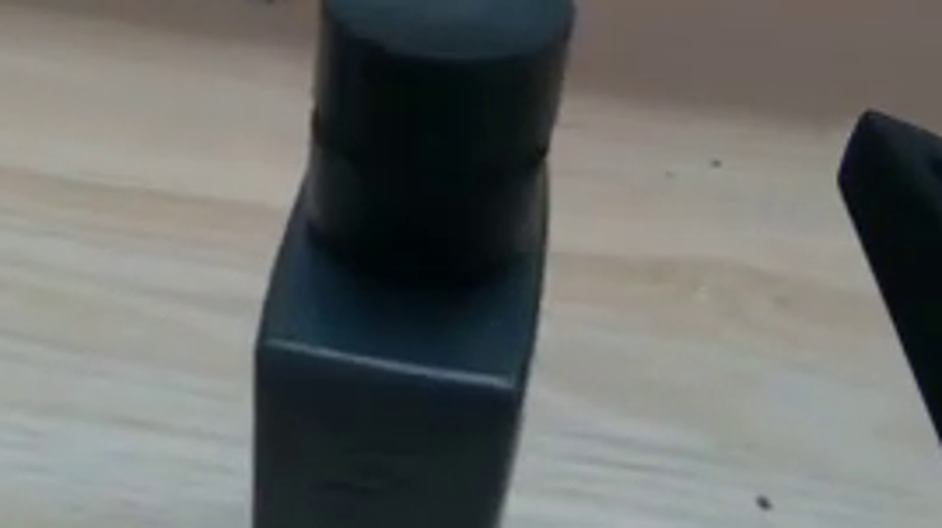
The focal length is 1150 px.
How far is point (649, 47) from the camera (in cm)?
40.6
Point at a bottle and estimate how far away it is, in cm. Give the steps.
Location: (411, 267)
Edge pixels: (264, 318), (530, 362)
Span in the image = √((530 - 264)² + (362 - 318)²) = 270 px
Physical span ≈ 3.3 cm
Distance = focal length × physical span / span in the image = 1150 × 3.3 / 270 = 14.1 cm
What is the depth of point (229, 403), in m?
0.272
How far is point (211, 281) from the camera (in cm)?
30.4
